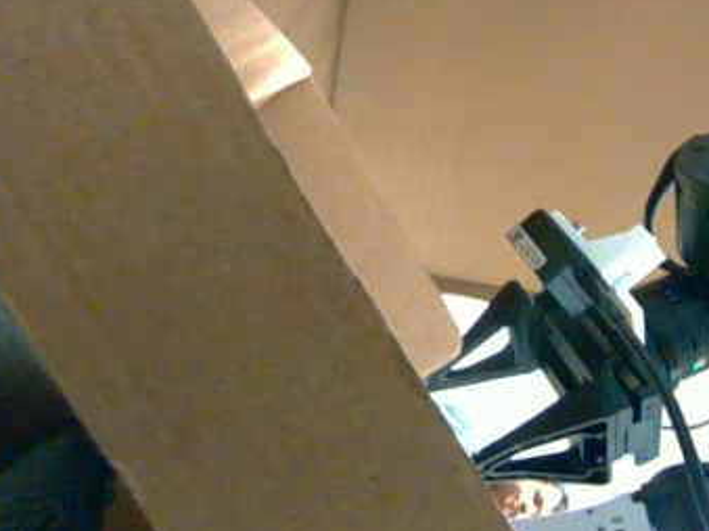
Right or left: which way to slide the gripper toward the tan-brown cardboard box located at column 90, row 95?
left
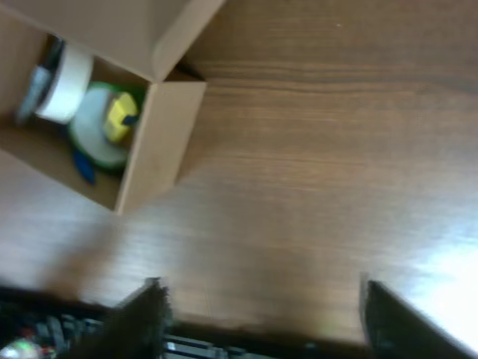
Right or left: which way to slide the gripper toward the pale tape roll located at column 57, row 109?
left
